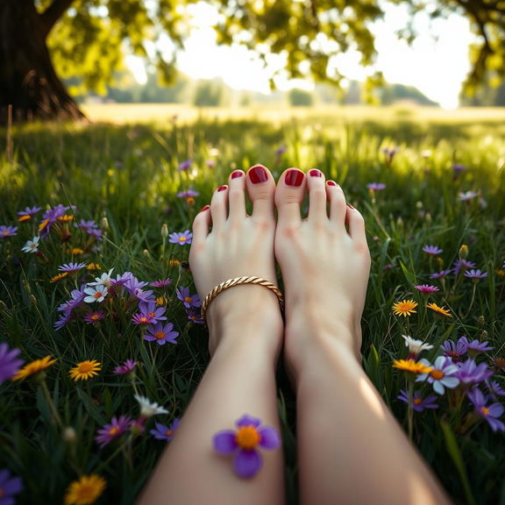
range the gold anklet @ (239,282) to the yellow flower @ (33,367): 20.7 cm
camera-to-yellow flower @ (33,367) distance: 35.2 cm
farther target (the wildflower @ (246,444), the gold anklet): the gold anklet
